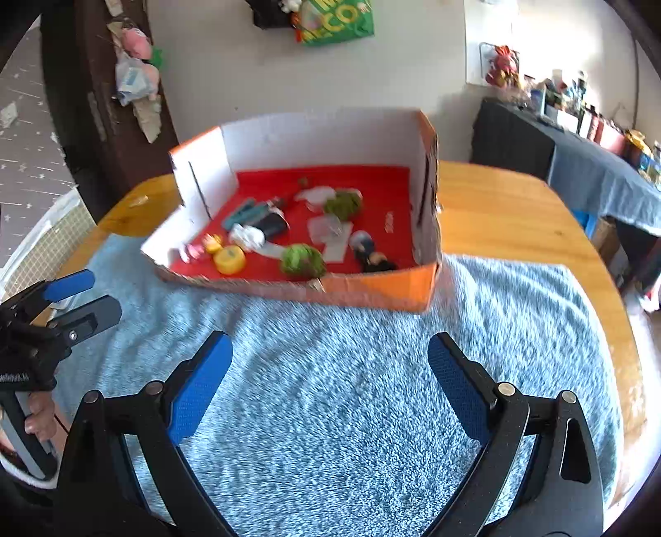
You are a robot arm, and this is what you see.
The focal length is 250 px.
Give the 3D distance separating the box near (372, 293) and point (304, 235). [mm] 116 millimeters
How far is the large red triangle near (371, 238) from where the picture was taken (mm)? I can't find the large red triangle in this picture.
Work out how far point (352, 380) is from the camera's viewpoint. [mm] 158 millimeters
